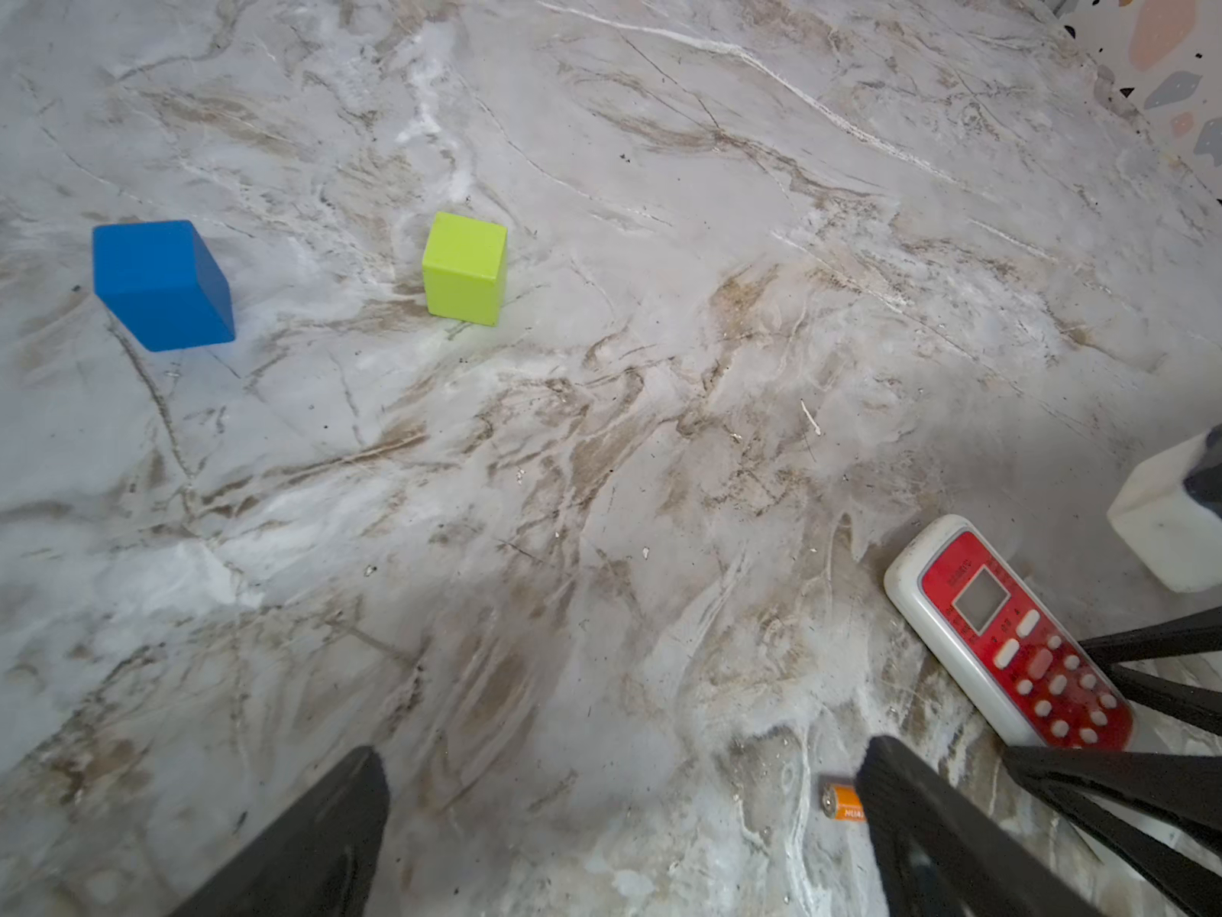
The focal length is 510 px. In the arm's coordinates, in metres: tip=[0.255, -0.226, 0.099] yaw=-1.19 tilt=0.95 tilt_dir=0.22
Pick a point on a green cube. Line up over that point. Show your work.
Green cube: pixel (466, 243)
Where the gripper would land: (556, 770)
Offset right in the picture ~ -0.052 m
Offset up in the picture ~ 0.183 m
Picture right, in the arm's axes = (cos(yaw), sin(yaw)) = (cos(-1.19), sin(-1.19)) = (0.372, -0.928)
Picture up, in the arm's axes = (-sin(yaw), cos(yaw)) = (0.928, 0.372)
Move = offset right * picture right + offset up * picture up = -0.052 * (0.372, -0.928) + 0.183 * (0.928, 0.372) = (0.150, 0.116) m
Target = tip + move = (0.255, -0.226) + (0.150, 0.116) = (0.405, -0.110) m
Distance to move = sqrt(0.150**2 + 0.116**2) = 0.190 m
Lined up before the move (within 0.02 m)? 0.190 >= 0.02, so no
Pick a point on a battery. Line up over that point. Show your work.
Battery: pixel (838, 794)
Where the gripper would land: (556, 770)
Offset right in the picture ~ 0.097 m
Offset up in the picture ~ -0.008 m
Picture right, in the arm's axes = (cos(yaw), sin(yaw)) = (cos(-1.19), sin(-1.19)) = (0.372, -0.928)
Picture up, in the arm's axes = (-sin(yaw), cos(yaw)) = (0.928, 0.372)
Move = offset right * picture right + offset up * picture up = 0.097 * (0.372, -0.928) + (-0.008) * (0.928, 0.372) = (0.029, -0.093) m
Target = tip + move = (0.255, -0.226) + (0.029, -0.093) = (0.284, -0.319) m
Distance to move = sqrt(0.029**2 + (-0.093)**2) = 0.097 m
Lined up before the move (within 0.02 m)? 0.097 >= 0.02, so no
